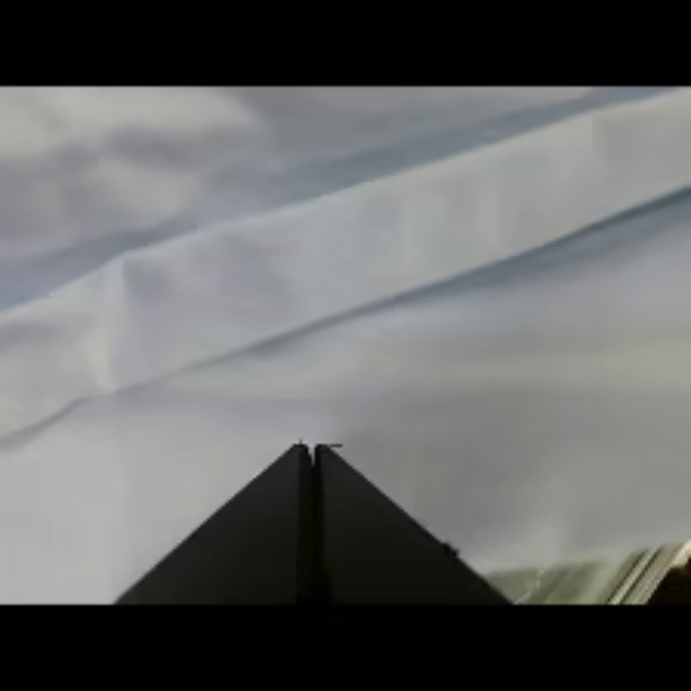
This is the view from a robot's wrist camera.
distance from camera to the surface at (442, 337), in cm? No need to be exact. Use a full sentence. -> The distance from the camera to the surface at (442, 337) comes out to 33 cm.
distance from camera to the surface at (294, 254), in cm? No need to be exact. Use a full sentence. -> The distance from the camera to the surface at (294, 254) comes out to 27 cm.
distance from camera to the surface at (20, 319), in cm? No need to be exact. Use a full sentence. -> The distance from the camera to the surface at (20, 319) comes out to 21 cm.
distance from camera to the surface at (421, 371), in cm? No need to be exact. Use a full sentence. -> The distance from the camera to the surface at (421, 371) comes out to 32 cm.
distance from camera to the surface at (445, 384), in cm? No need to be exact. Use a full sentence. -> The distance from the camera to the surface at (445, 384) comes out to 34 cm.
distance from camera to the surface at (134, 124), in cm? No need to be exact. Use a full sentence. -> The distance from the camera to the surface at (134, 124) comes out to 22 cm.
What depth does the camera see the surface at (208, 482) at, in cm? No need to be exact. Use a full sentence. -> The surface at (208, 482) lies at roughly 26 cm from the camera.
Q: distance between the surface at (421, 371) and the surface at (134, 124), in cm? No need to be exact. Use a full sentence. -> The surface at (421, 371) and the surface at (134, 124) are 16 cm apart.
